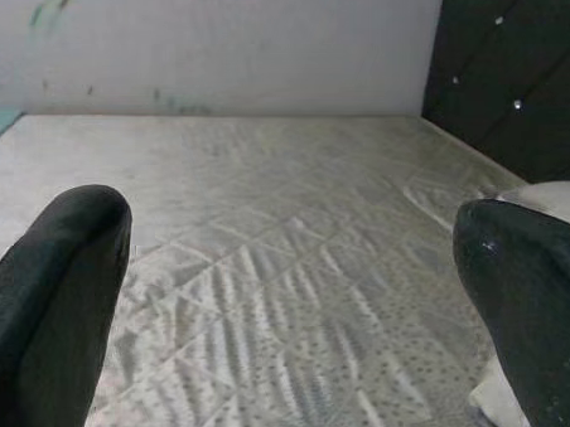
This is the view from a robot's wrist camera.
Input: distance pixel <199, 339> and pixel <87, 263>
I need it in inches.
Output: 23.8 in
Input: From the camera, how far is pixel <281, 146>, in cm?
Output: The camera is 132.1 cm from pixel <281, 146>.
